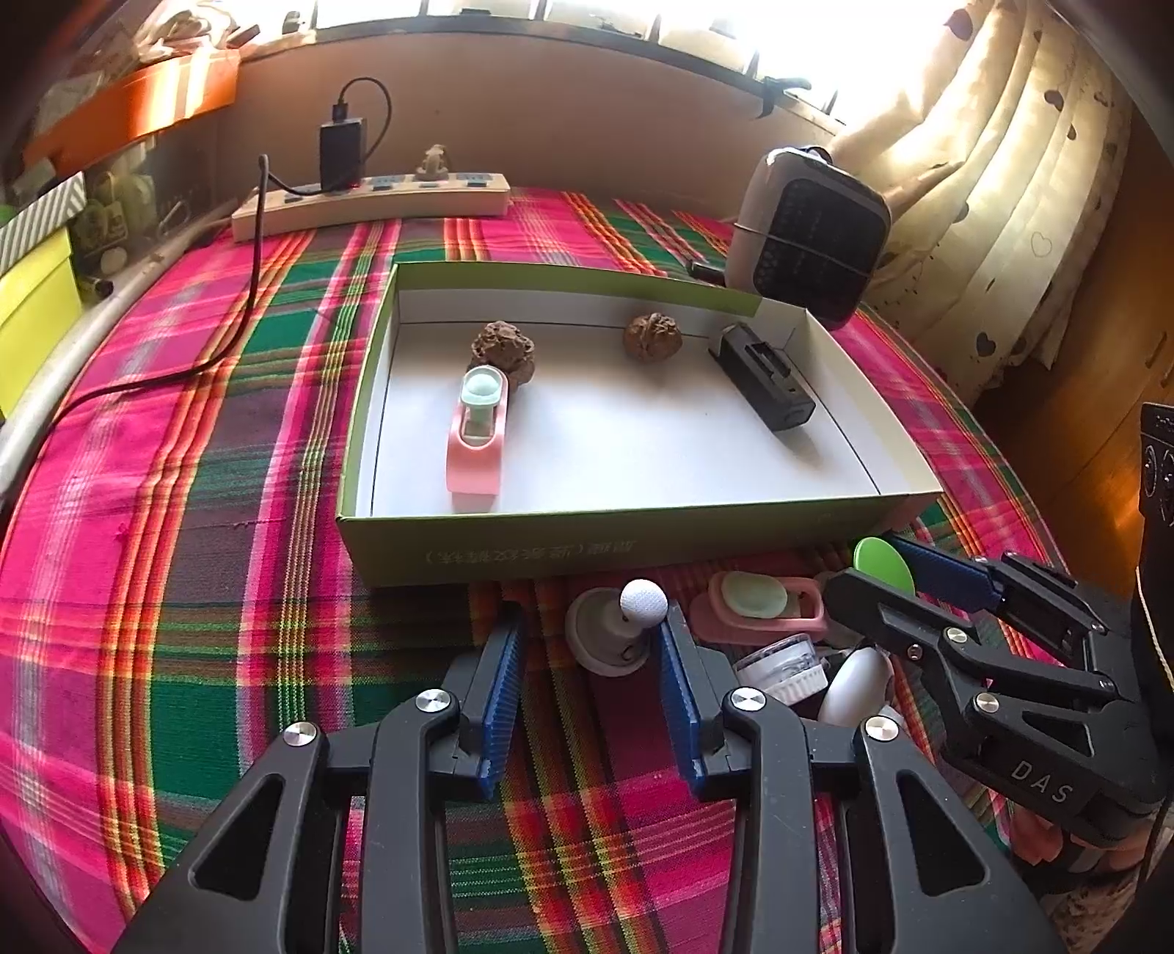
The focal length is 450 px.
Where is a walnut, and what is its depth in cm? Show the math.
Location: (650, 336)
Opposite edges: (623, 345), (679, 331)
Span in pixels = √((679 - 623)² + (345 - 331)²) = 58 px
Physical span ≈ 2.8 cm
Depth = focal length · physical span / span in pixels = 450 · 2.8 / 58 = 21.7 cm
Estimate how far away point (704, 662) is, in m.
0.092
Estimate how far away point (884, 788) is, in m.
0.049
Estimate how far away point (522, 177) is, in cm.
44.2
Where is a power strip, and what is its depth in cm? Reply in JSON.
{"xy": [467, 194], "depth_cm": 30.6}
